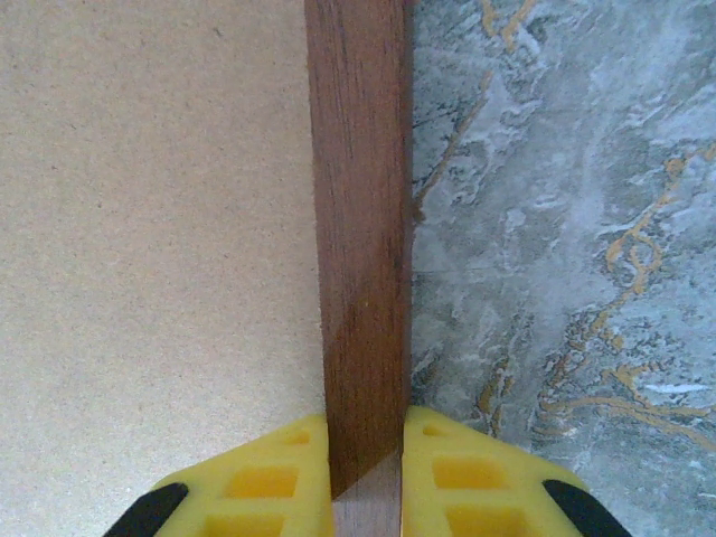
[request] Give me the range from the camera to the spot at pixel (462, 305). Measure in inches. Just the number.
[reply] 3.5
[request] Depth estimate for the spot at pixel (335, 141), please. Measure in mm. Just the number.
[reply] 75
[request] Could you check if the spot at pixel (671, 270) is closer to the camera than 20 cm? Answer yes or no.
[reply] yes
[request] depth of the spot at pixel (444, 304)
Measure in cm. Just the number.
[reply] 9.0
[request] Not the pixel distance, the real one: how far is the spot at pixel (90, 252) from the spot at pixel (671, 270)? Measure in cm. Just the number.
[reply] 12.4
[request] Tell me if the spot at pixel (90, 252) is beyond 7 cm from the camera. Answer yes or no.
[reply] yes
